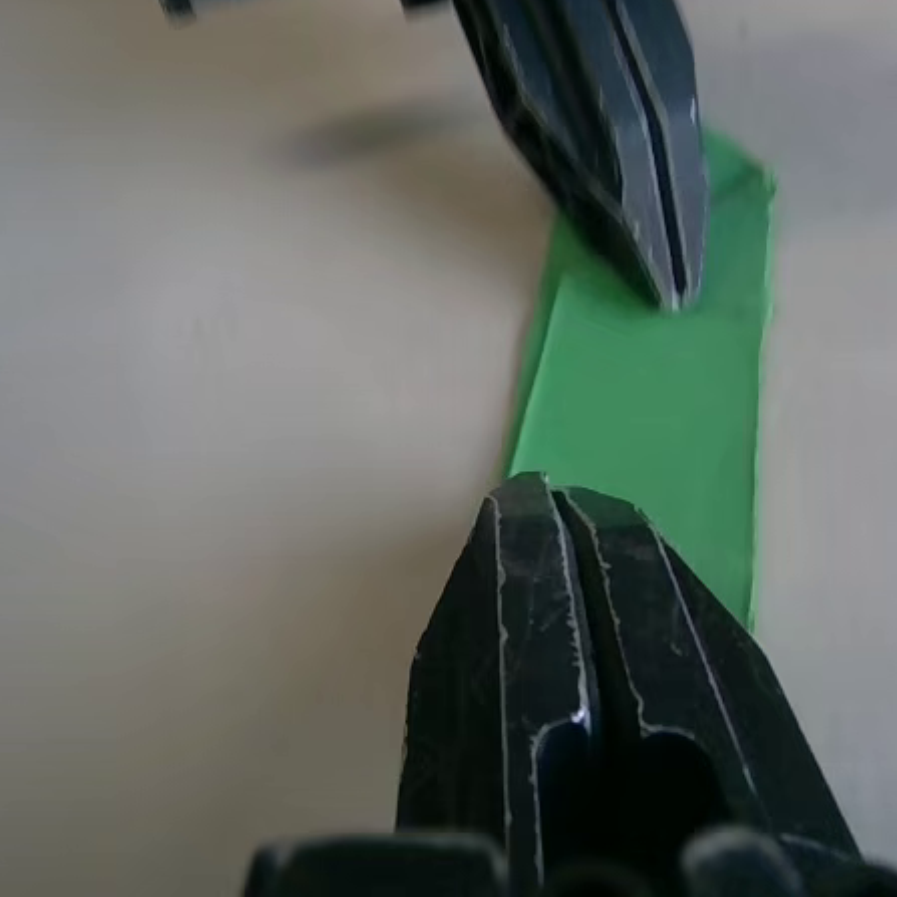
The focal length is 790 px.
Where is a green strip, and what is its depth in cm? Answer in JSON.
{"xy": [637, 396], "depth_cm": 12.1}
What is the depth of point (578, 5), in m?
0.11
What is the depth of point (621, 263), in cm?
12.7
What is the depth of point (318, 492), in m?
0.11
